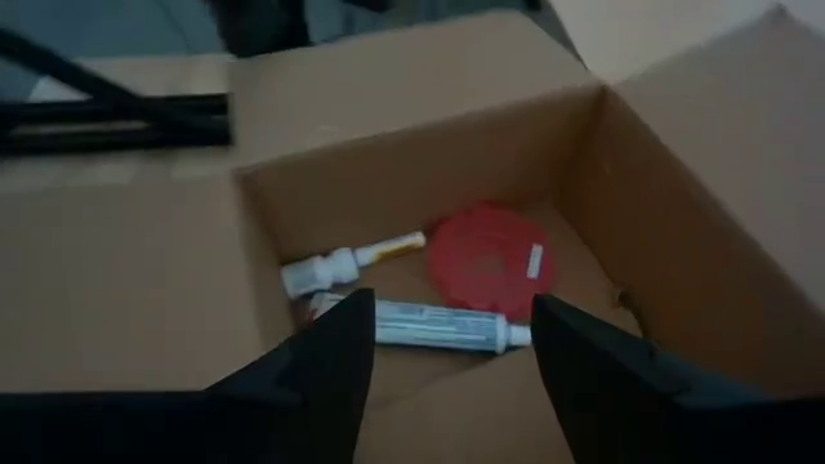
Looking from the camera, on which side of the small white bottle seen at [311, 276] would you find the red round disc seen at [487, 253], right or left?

right

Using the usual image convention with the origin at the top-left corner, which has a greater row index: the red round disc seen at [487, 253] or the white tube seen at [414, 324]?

the white tube

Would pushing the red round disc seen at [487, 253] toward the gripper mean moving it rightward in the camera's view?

no

